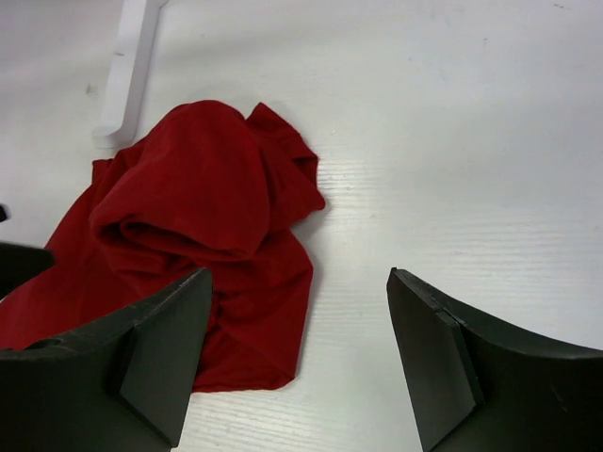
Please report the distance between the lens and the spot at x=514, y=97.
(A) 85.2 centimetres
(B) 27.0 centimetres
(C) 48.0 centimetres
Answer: B
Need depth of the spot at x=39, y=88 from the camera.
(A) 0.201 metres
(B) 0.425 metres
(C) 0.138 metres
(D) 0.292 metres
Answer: B
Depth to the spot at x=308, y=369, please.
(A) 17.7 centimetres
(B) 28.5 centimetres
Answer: B
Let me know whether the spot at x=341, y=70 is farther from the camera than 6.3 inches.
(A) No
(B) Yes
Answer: B
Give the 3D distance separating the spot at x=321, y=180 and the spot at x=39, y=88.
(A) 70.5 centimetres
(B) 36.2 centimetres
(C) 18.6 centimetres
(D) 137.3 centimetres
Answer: B
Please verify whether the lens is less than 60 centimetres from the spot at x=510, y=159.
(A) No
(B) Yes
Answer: B
